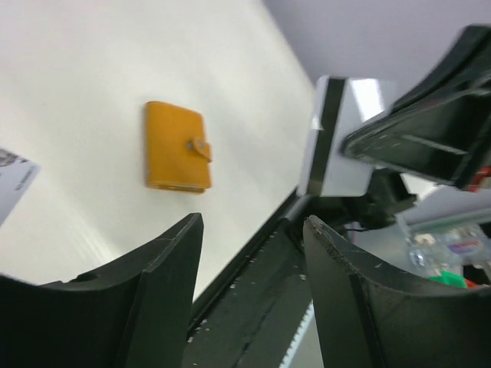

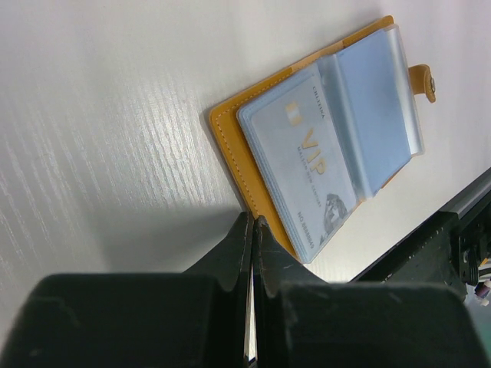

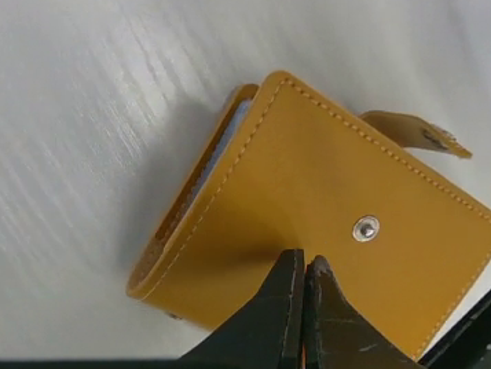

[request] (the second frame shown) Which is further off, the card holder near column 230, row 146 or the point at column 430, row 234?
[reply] The point at column 430, row 234
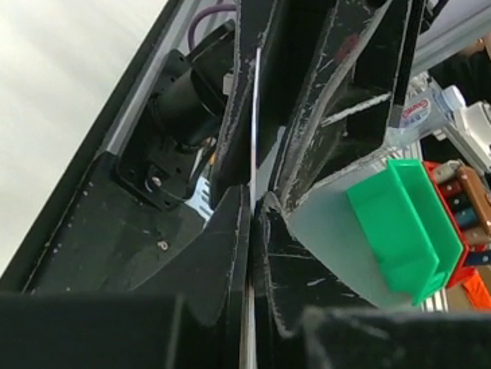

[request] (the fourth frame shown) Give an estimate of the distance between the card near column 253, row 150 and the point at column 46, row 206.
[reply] About 26.2 centimeters
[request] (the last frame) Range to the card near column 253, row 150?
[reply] About 15.7 centimeters
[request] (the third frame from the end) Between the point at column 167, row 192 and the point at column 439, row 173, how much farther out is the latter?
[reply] About 16.0 centimeters
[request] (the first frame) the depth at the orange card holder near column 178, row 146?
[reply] About 35.4 centimeters
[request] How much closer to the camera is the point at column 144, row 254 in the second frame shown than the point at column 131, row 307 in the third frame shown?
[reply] 4.1 centimeters
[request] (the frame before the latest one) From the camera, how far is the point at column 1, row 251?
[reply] About 14.9 centimeters
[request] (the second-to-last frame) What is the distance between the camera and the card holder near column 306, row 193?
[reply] About 15.3 centimeters
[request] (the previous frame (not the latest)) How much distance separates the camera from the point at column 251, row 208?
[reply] About 15.0 centimeters
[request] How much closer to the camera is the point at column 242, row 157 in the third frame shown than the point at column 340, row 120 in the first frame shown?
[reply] 4.8 centimeters
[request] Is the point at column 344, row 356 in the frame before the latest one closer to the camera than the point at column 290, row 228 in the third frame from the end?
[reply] Yes
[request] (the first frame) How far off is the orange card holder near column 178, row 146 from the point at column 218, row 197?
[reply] About 8.4 centimeters
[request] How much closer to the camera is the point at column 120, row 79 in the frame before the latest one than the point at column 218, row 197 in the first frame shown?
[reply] 23.2 centimeters
